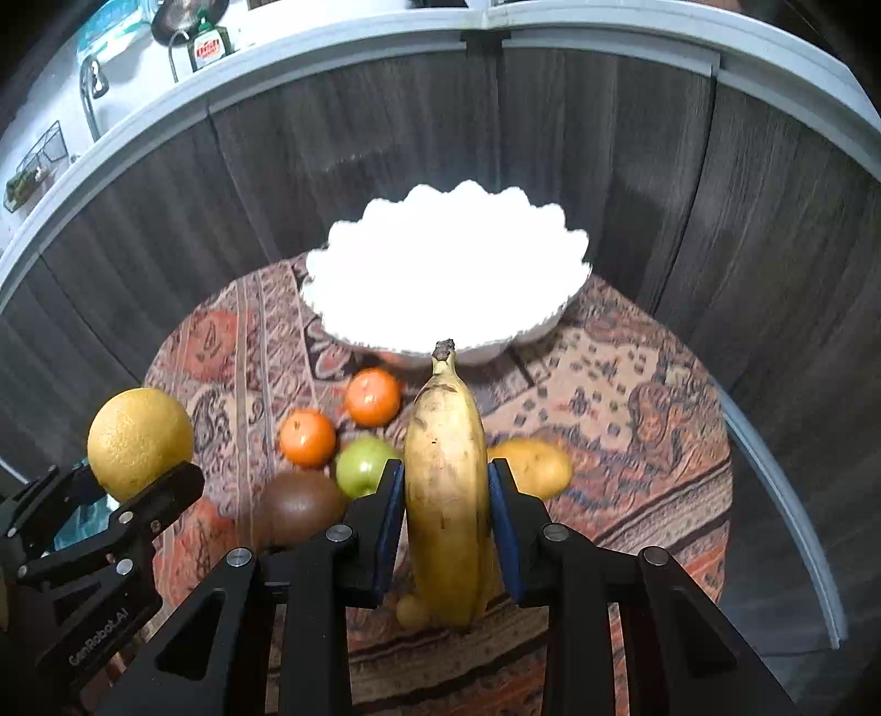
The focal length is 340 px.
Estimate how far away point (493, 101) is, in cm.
43.2
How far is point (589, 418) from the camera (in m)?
0.26
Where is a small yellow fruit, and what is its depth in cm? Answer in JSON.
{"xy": [411, 609], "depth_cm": 17.4}
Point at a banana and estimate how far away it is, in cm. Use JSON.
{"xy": [446, 484], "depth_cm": 10.3}
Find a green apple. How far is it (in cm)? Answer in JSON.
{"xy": [363, 466], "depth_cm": 21.3}
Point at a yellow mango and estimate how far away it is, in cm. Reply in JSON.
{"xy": [537, 468], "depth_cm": 20.9}
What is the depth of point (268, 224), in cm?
45.4
